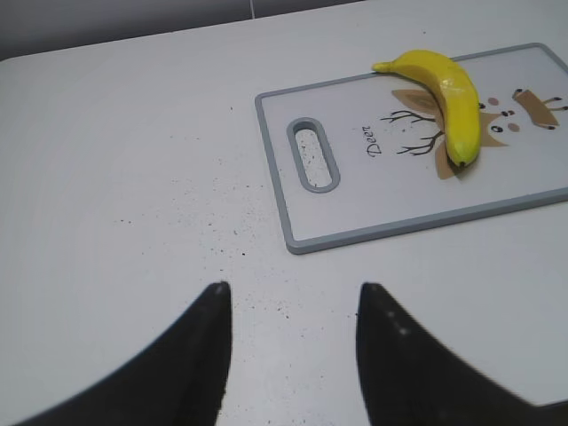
(1) Range to pixel x=433, y=301? Round it.
Solution: 35 centimeters
(2) Please determine how far apart pixel x=411, y=176 and pixel x=526, y=69 are. Round it.
Solution: 21 centimeters
(3) Range to pixel x=411, y=176? Round it.
Solution: 42 centimeters
(4) How far is pixel x=458, y=127 from pixel x=394, y=19? Round it.
Solution: 25 centimeters
(5) Between pixel x=458, y=127 and pixel x=472, y=73, what's closest to the camera?
Solution: pixel x=458, y=127
(6) Need depth of pixel x=394, y=19 from the camera. Round it.
Solution: 59 centimeters
(7) I'd like the distance from the camera to pixel x=526, y=69. Round it.
Solution: 50 centimeters
(8) Is the camera more than 16 centimeters away from pixel x=93, y=299? True or false?
Solution: true
